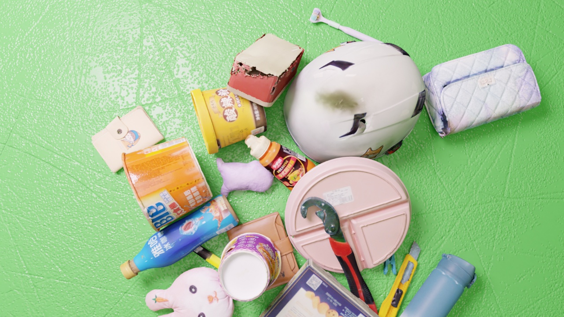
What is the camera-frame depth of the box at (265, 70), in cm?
70.8
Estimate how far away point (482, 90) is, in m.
0.731
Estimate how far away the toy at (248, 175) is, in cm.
76.0
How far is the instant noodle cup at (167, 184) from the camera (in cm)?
70.8
